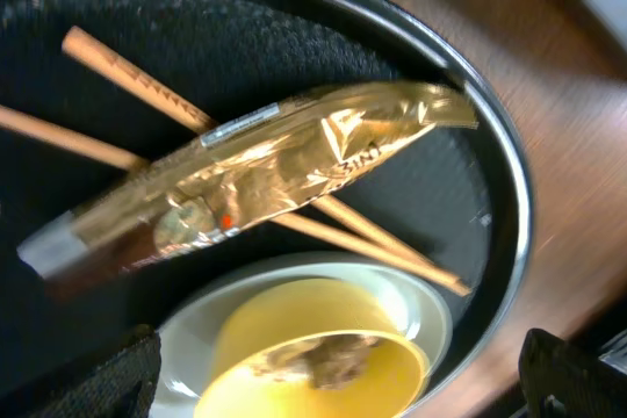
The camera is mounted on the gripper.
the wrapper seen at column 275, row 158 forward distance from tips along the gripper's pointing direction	57 millimetres
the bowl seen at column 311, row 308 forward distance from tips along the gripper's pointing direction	67 millimetres
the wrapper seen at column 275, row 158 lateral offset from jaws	22 millimetres left
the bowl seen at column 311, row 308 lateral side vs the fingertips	Left
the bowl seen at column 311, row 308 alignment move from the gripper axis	12 millimetres left, then 44 millimetres down
